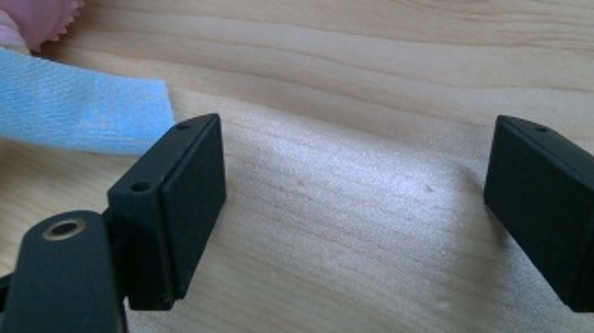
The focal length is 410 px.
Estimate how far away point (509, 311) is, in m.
0.089
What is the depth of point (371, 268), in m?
0.094
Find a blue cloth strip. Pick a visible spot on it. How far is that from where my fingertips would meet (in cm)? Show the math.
Where the fingertips would meet: at (355, 151), depth ≈ 11.2 cm
Blue cloth strip: at (23, 97), depth ≈ 9.0 cm
Forward = object depth - fingertip depth = 9.0 - 11.2 = -2.2 cm
Right of the fingertips ≈ -7.6 cm
Down from the fingertips ≈ -1.3 cm
Straight-line distance = sqrt(forward^2 + right^2 + down^2) = sqrt((-2.2)^2 + (-7.6)^2 + (-1.3)^2) = 8.0 cm
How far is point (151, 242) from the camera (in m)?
0.065
